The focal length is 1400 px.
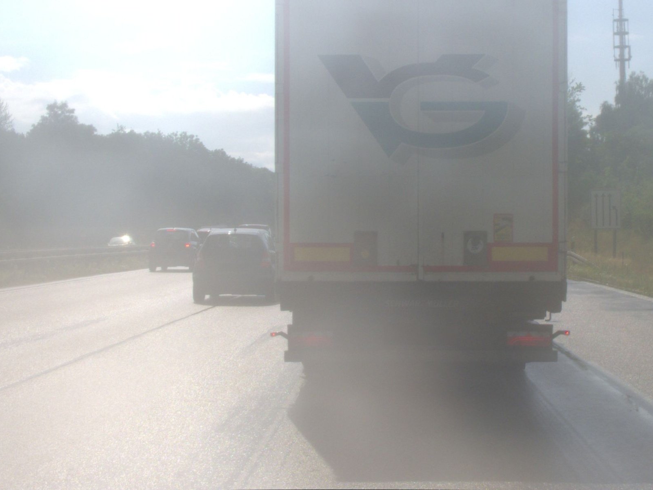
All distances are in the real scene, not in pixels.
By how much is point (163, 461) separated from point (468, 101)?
4468 millimetres

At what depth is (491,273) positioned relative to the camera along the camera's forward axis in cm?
1193

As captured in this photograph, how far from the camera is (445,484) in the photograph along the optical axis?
330 inches

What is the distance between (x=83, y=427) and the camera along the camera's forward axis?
421 inches

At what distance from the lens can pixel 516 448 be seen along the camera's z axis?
32.1ft

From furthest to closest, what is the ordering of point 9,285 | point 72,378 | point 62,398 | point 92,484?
point 9,285
point 72,378
point 62,398
point 92,484

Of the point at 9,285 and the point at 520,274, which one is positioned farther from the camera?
the point at 9,285

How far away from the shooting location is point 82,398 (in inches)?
499

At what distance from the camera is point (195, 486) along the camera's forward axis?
28.4 ft

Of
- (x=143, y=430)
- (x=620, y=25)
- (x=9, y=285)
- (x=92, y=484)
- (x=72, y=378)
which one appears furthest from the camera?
(x=9, y=285)

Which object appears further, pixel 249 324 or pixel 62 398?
pixel 62 398

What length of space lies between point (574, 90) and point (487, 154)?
0.91 m

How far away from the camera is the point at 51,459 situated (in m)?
9.28

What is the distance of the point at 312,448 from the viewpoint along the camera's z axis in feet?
31.7

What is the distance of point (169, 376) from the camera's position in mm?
14002

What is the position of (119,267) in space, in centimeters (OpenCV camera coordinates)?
(-737, 81, 4998)

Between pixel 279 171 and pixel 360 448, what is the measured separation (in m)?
3.08

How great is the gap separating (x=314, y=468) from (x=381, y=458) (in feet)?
2.06

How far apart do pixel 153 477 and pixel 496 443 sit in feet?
8.66

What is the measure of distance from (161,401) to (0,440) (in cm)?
248

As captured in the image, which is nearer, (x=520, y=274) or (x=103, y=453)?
(x=103, y=453)

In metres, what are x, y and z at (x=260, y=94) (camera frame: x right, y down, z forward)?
(-0.56, -1.27, 11.91)

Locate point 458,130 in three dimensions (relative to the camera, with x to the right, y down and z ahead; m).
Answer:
(1.13, -0.97, 11.94)
